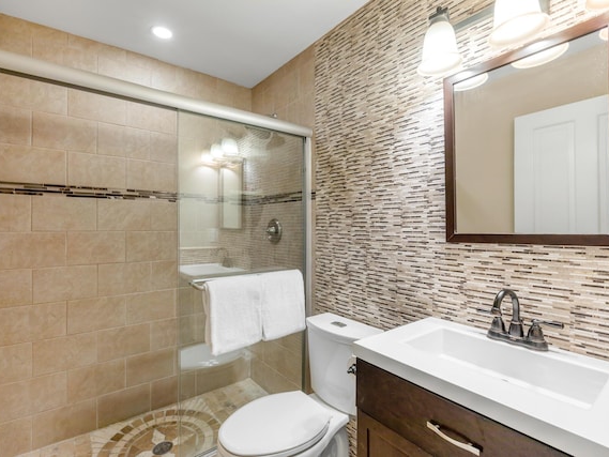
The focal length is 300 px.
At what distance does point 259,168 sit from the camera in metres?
1.74

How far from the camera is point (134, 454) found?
168 centimetres

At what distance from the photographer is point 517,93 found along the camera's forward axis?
1.12 metres

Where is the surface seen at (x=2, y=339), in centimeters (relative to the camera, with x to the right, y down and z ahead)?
(-164, 61, 161)

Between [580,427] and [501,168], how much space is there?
839 mm

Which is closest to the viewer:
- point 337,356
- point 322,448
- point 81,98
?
point 322,448

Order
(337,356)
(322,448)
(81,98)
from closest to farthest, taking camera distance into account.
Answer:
(322,448) < (337,356) < (81,98)

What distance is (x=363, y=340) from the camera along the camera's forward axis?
1.09 metres

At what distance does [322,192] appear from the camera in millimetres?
1877

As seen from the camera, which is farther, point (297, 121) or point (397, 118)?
point (297, 121)

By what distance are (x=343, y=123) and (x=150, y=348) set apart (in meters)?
1.94

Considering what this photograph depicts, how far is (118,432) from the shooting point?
186 cm

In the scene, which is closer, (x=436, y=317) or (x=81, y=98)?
(x=436, y=317)

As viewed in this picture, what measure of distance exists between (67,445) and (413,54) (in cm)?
282

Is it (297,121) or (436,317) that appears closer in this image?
(436,317)

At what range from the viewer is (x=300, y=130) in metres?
1.88

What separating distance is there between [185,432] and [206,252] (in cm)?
92

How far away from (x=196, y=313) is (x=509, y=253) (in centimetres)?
138

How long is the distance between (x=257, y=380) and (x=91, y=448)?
1.01m

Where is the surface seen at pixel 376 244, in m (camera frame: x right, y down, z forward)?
(0.36, 0.08, 1.55)

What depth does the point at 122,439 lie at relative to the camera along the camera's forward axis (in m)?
1.80

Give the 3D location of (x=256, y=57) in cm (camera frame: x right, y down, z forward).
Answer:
(-34, -118, 209)

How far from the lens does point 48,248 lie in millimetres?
1726
